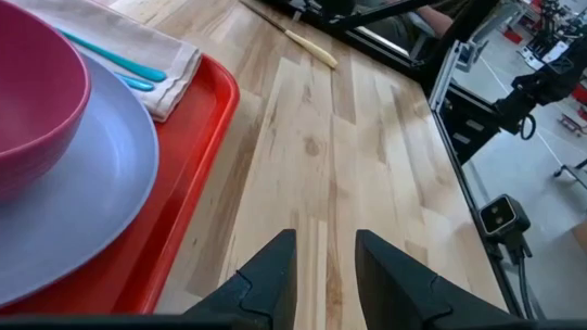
With respect to the fingers, the plate at pixel x=22, y=242 is located on the left.
With the gripper as reference, the beige napkin at pixel x=73, y=14 sits to the left.
The Euclidean distance from the gripper fingertips to the pink bowl at pixel x=20, y=88 is 248 mm.
The Euclidean distance from the gripper fingertips to the red tray at pixel x=116, y=283 is 174 mm.
On the wrist cam picture, the beige napkin at pixel x=73, y=14 is away from where the fingers aim, vertically, by 101 mm up.
Depth-wise, along the approach, the plate at pixel x=22, y=242 lies in front of the fingers by 89 mm.
Depth-wise, along the approach, the beige napkin at pixel x=73, y=14 lies in front of the fingers by 301 mm.
